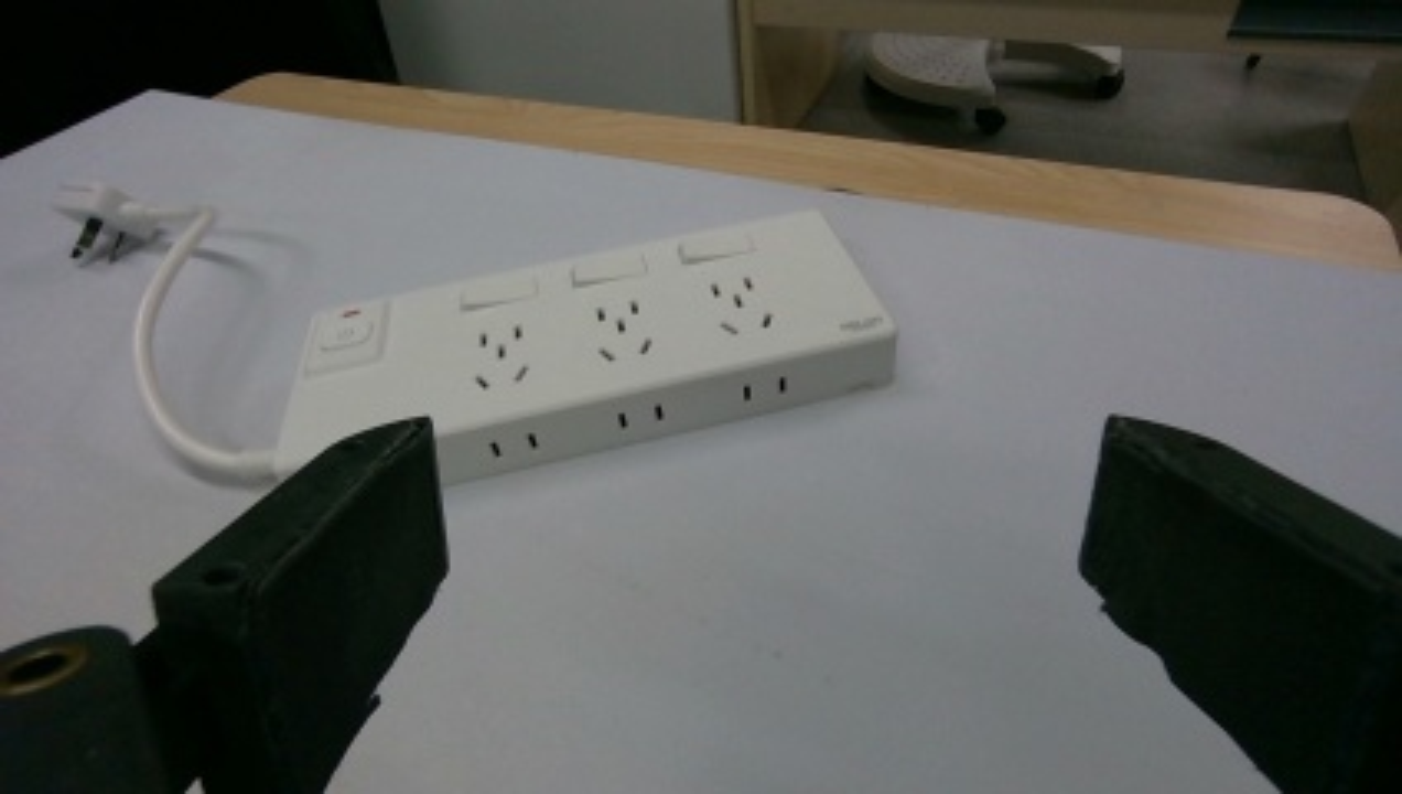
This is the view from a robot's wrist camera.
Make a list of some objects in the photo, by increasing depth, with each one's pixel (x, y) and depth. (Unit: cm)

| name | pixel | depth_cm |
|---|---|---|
| white power strip | [540, 365] | 25.1 |
| office chair base | [937, 71] | 166.1 |

